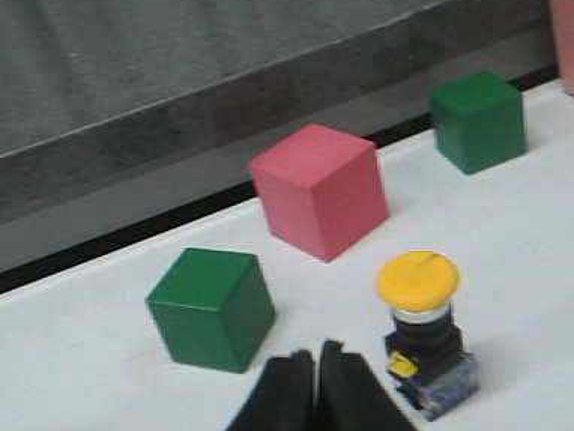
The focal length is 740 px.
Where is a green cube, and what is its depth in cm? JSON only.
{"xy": [211, 304], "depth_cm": 39.3}
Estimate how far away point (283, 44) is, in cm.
54.1
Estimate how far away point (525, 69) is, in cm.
59.2
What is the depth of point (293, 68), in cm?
52.3
